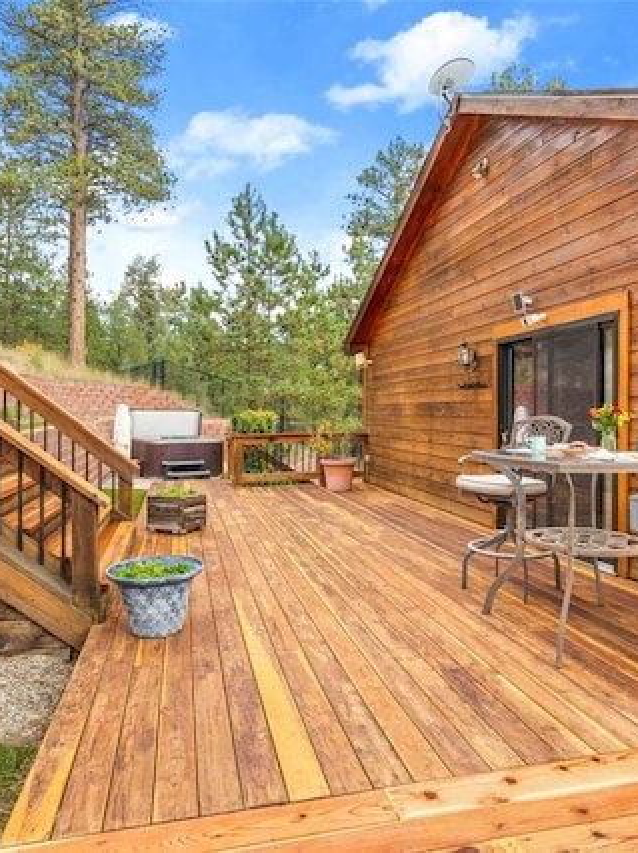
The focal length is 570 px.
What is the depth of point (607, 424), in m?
2.936
